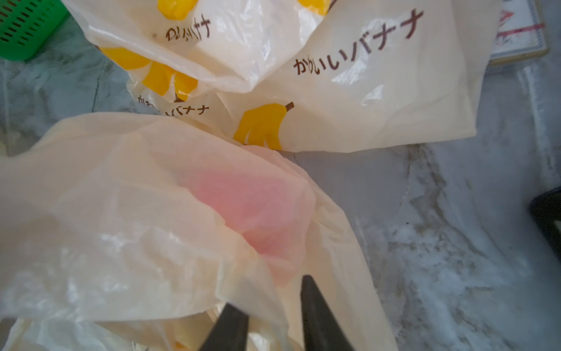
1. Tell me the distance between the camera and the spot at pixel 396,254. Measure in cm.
around 15.6 centimetres
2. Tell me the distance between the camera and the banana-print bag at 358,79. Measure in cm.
around 11.3 centimetres
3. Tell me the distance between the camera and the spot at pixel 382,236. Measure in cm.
around 16.0 centimetres
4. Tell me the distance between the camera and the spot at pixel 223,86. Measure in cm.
around 12.1 centimetres
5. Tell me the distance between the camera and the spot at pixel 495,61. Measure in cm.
around 14.0 centimetres
